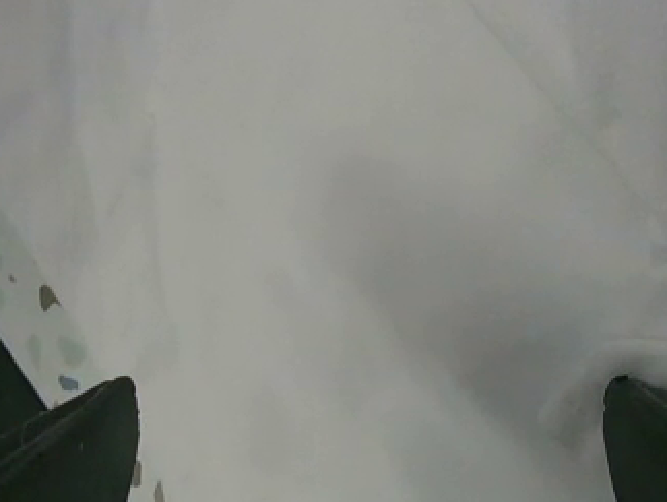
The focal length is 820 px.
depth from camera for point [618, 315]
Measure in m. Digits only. 0.147
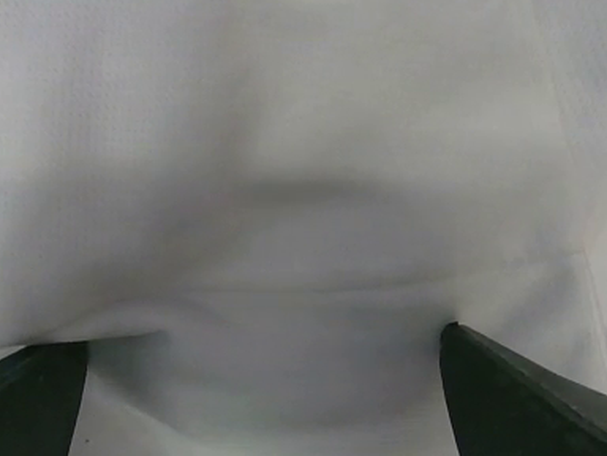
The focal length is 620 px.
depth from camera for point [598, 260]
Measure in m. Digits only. 0.151
